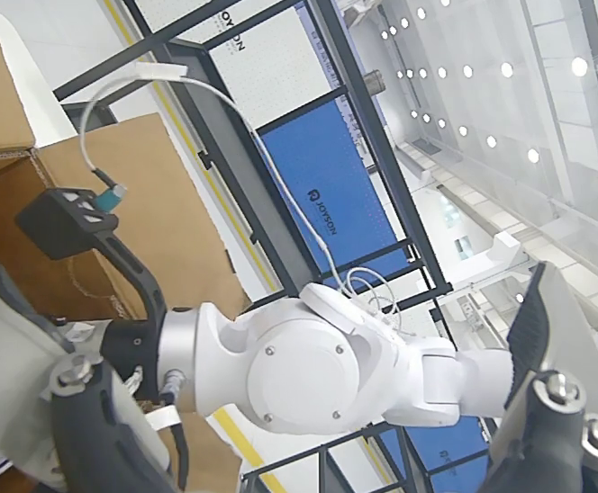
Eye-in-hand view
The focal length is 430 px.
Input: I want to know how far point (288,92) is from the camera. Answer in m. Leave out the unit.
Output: 2.963
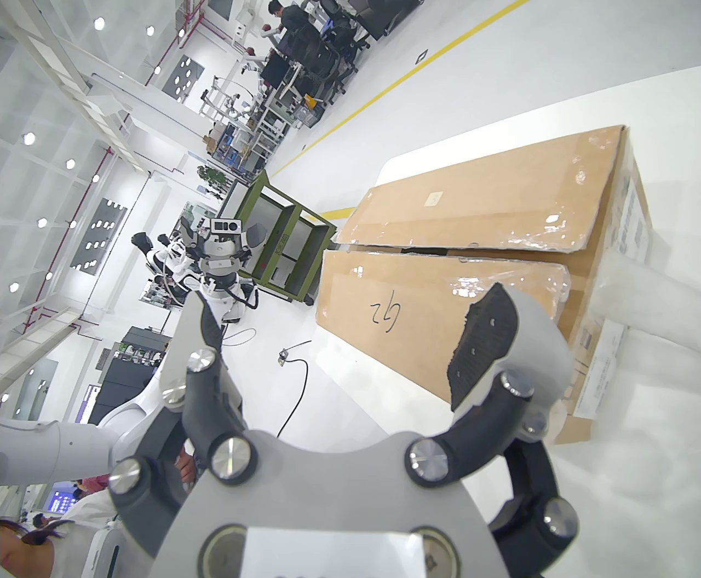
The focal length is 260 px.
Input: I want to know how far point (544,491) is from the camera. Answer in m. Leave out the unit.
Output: 0.061
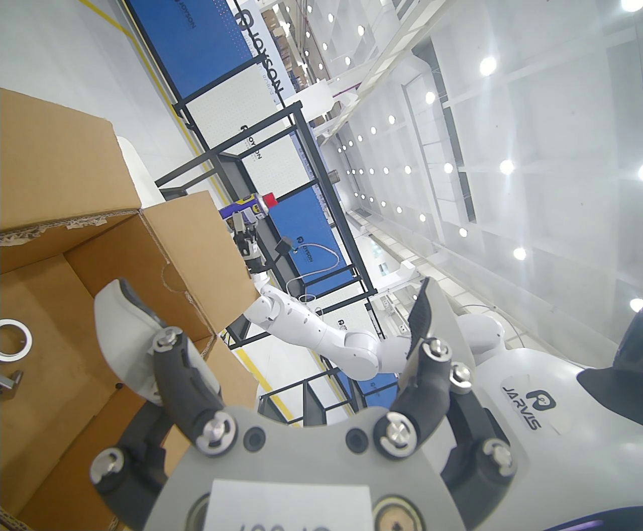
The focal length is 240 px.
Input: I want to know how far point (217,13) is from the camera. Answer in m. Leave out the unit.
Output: 2.275
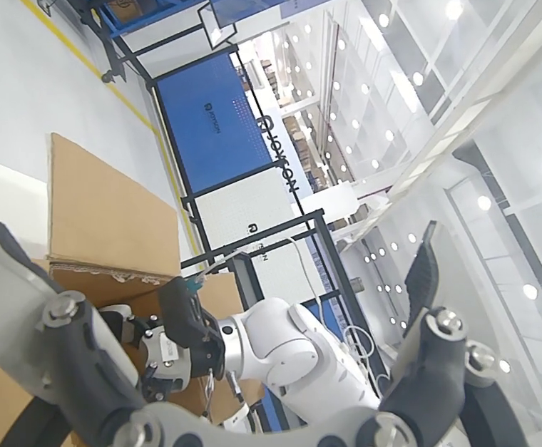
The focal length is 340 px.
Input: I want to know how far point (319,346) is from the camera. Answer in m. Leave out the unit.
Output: 0.461
